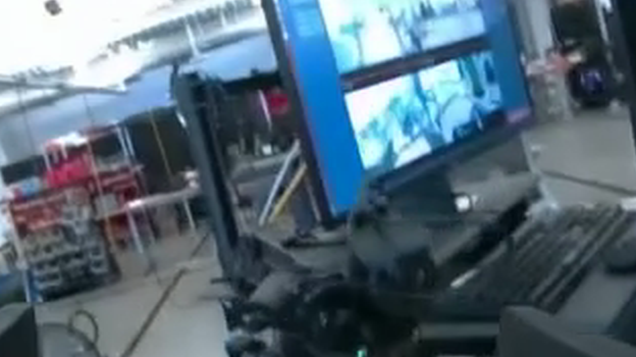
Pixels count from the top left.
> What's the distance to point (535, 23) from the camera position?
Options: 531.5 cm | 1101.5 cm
531.5 cm
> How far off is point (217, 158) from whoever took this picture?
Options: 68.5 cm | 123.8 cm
123.8 cm
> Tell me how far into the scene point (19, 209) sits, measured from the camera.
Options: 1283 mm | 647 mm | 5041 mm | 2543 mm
5041 mm
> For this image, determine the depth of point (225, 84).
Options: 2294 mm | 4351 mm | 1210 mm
1210 mm
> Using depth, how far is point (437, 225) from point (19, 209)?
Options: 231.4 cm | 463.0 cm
463.0 cm
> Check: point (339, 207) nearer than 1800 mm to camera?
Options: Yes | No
Yes
